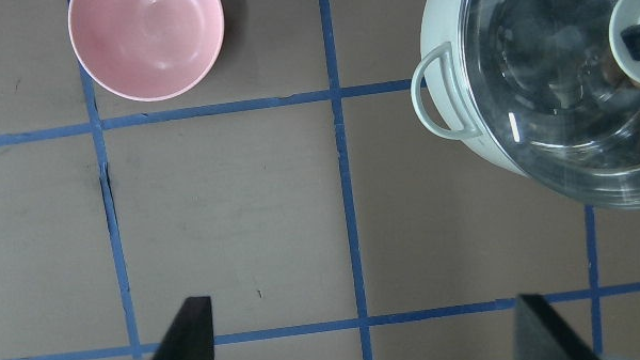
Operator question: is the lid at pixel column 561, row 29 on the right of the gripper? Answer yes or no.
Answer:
Yes
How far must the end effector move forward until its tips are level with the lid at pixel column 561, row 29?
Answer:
That'd be 277 millimeters.
